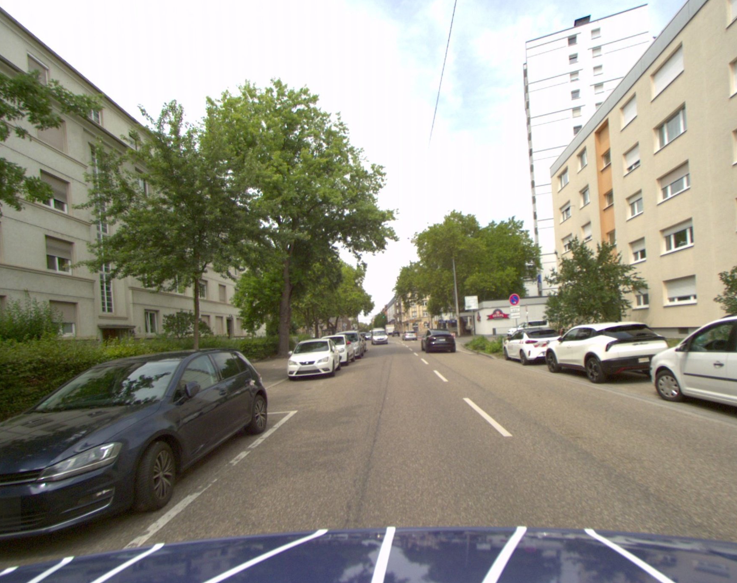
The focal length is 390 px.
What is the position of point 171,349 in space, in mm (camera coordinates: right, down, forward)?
(-7182, 2175, 14499)

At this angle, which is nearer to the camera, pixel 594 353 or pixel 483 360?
pixel 594 353

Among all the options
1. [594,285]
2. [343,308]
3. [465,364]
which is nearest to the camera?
[465,364]

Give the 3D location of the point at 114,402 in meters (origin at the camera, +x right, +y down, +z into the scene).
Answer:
(-3.37, 1.50, 5.25)

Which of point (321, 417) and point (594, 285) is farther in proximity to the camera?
point (594, 285)

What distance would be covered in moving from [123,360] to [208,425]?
925 cm

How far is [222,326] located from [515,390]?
107ft

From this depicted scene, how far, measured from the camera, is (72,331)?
19892 mm

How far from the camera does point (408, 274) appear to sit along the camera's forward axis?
63077mm

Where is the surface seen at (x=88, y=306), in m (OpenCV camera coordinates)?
(-14.32, 0.90, 20.84)

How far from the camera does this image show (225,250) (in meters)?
13.2

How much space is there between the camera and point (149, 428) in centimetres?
373

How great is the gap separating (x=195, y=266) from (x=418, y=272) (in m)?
49.4

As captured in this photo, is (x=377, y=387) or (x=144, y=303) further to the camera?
(x=144, y=303)

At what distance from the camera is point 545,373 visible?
38.5ft

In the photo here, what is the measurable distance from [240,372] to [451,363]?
11.1m

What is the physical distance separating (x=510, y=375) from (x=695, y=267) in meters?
13.6

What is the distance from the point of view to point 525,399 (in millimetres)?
7655

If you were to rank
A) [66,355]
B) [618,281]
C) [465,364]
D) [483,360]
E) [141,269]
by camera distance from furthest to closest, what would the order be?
[618,281] > [483,360] > [465,364] > [141,269] > [66,355]

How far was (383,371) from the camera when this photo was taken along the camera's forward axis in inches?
589

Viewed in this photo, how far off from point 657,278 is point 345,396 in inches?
791

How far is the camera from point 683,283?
18806 mm

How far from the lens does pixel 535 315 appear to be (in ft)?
147
